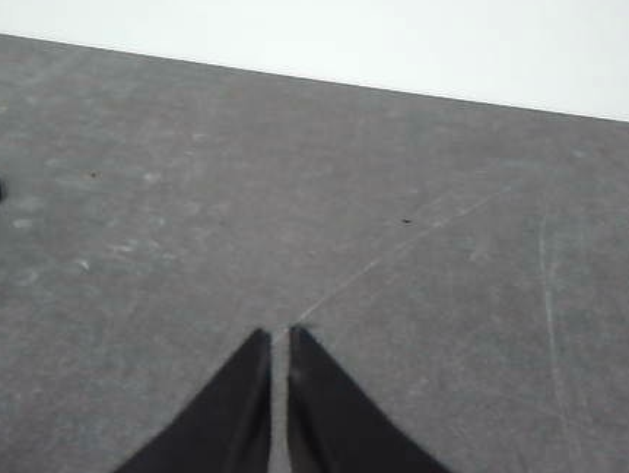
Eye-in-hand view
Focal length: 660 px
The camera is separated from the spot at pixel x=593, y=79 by 28in.
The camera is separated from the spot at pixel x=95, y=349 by 13in.
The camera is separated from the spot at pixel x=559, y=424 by 13in.
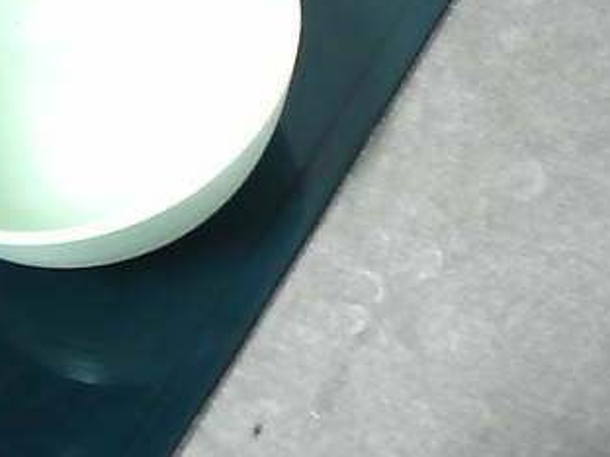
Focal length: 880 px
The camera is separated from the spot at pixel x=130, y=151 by 12in.
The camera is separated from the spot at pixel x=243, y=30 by 11in.
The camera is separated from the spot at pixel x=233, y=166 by 9in.
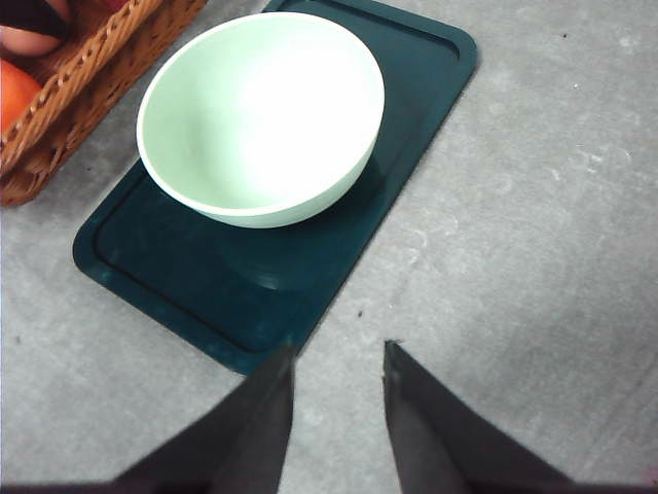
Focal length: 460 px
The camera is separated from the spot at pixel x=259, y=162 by 12in.
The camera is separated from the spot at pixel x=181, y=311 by 11in.
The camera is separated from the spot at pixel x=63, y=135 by 12in.
